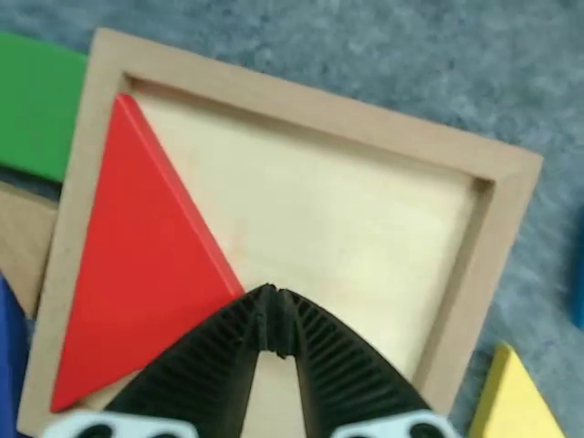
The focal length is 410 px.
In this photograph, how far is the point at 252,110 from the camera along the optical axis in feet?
0.353

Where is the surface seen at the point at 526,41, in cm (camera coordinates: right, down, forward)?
(5.9, -4.7, 11.0)

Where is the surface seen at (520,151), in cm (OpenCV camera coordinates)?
(5.6, -1.8, 10.7)

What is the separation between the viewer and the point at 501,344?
12.1 centimetres

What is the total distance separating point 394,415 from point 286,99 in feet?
0.251

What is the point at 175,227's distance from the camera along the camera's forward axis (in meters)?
0.113

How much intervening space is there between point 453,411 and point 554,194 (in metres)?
0.070

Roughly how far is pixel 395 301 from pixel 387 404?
40mm

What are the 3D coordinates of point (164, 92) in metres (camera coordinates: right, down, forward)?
(-0.038, -0.034, 0.112)

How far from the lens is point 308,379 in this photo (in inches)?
3.48

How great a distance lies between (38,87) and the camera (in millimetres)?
112

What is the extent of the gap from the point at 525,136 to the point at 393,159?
0.036 meters

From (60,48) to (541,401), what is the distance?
169mm

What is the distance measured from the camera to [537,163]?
0.107 metres

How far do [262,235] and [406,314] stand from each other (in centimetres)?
4.7

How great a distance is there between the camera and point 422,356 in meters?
0.120

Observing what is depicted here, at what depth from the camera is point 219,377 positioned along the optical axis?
0.088 meters

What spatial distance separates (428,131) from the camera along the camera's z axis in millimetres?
106
